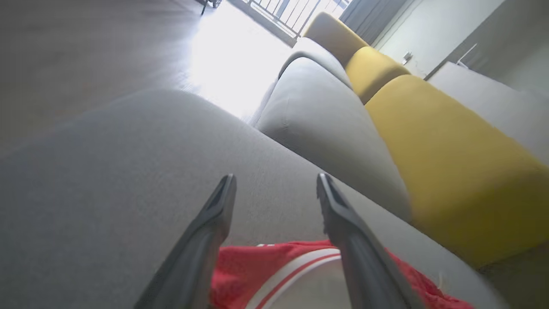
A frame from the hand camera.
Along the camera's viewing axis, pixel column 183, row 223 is 0.20 m out.
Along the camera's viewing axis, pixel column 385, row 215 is 0.45 m out.
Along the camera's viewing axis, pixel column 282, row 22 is 3.35 m out.
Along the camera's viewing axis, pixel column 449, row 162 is 0.73 m out.
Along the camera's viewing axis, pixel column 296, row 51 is 1.60 m out.
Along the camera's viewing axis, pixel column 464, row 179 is 0.65 m out.
